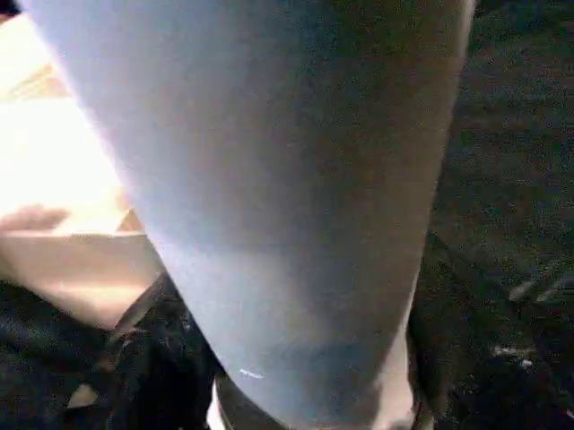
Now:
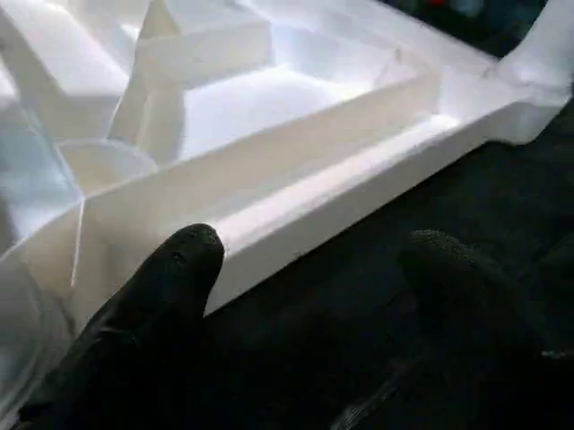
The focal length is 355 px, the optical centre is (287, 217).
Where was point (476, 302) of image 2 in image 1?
on the gripper
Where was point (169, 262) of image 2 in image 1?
on the gripper
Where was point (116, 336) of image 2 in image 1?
on the gripper
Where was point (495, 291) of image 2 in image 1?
on the gripper
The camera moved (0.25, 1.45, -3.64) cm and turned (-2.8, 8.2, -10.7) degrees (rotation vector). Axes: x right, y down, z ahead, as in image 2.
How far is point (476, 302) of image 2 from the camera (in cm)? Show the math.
Match in image 1: it moves with the camera, so can't triangulate
Estimated depth: about 6.9 cm
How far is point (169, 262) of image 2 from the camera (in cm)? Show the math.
Match in image 1: it moves with the camera, so can't triangulate
Estimated depth: about 8.2 cm
